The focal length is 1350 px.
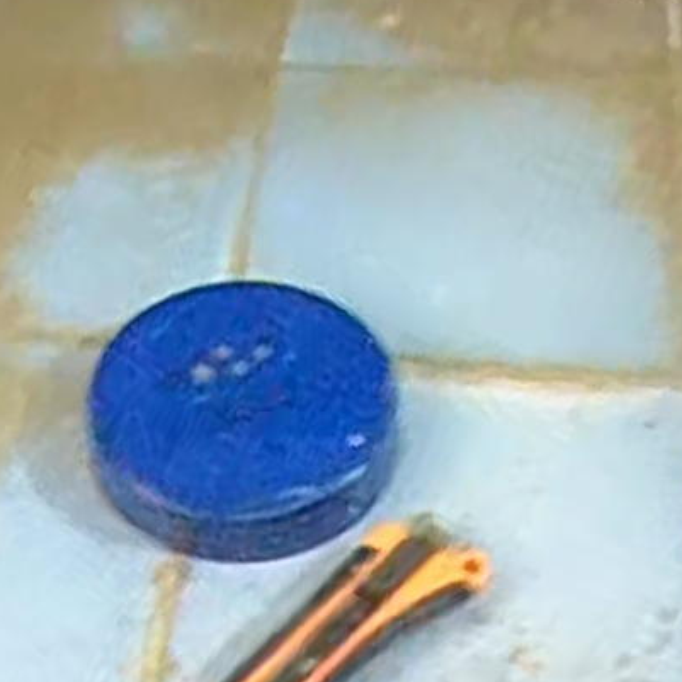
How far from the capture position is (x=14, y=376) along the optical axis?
1.853ft

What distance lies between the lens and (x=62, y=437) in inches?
20.95

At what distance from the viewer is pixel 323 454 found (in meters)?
0.500

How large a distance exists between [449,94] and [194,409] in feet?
0.818

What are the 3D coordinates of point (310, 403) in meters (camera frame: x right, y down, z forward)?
(-0.012, 0.024, 0.515)

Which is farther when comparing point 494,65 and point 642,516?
point 494,65

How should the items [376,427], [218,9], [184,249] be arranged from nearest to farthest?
[376,427], [184,249], [218,9]

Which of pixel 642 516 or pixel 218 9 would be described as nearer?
pixel 642 516

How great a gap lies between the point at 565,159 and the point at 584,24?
123 millimetres

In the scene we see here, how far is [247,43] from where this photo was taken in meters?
0.760

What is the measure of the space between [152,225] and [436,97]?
0.165 metres

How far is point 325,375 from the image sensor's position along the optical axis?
1.720 ft

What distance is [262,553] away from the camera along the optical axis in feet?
1.601

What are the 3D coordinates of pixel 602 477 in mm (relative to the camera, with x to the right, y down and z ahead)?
(99, 52, 522)

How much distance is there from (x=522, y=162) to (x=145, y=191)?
0.587 ft

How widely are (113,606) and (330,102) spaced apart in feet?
1.086

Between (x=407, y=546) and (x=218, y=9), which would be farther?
(x=218, y=9)

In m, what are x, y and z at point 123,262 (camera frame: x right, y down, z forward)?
(-0.098, -0.035, 0.605)

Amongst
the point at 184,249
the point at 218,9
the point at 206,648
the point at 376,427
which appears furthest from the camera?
the point at 218,9

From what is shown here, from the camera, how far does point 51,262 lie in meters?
0.605

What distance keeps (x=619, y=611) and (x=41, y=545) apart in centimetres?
21.2

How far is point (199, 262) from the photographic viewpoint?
0.610 meters

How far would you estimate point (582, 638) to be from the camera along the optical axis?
47.4cm
